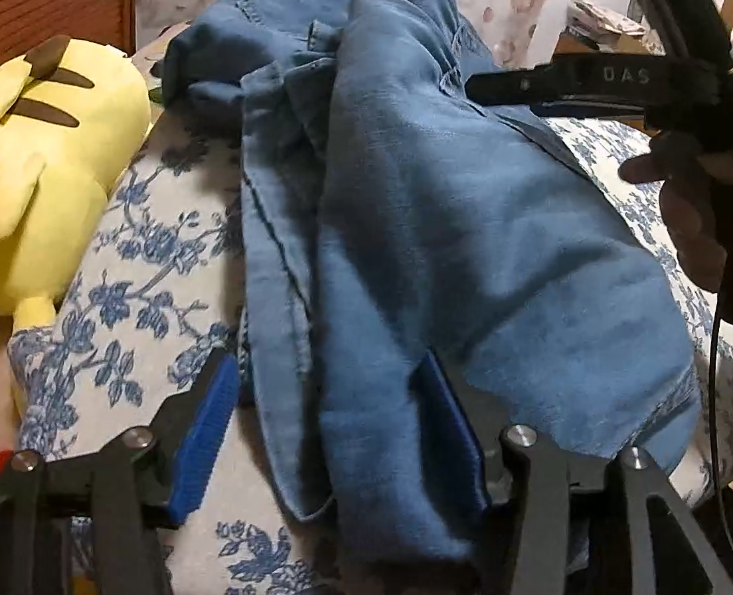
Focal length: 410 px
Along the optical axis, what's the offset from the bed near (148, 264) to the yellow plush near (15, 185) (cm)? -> approximately 9.6 centimeters
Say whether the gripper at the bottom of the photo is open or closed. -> The gripper is open, with its two jaws apart.
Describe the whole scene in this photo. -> A blue denim garment lies crumpled on a surface covered in white fabric with a blue floral pattern, with a yellow plush toy on the left. Black gripper jaws with blue pads reach in from the bottom, and another black device marked DAS is held by a hand at the right. Part of a brown wooden piece is visible at the top left.
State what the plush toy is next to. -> The plush toy is next to the denim garment, on its left.
